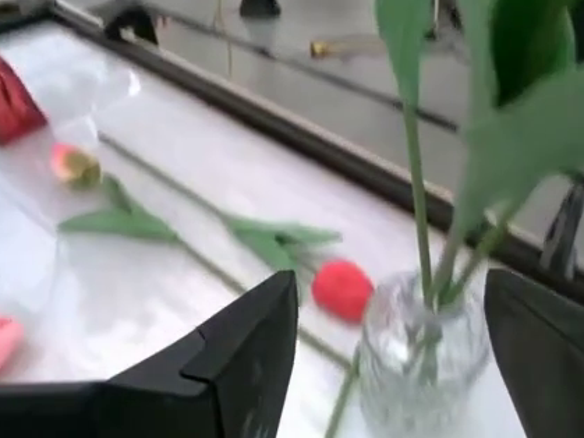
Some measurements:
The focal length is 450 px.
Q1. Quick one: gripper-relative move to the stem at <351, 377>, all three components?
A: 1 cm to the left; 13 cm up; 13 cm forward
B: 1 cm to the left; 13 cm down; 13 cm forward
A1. B: 1 cm to the left; 13 cm down; 13 cm forward

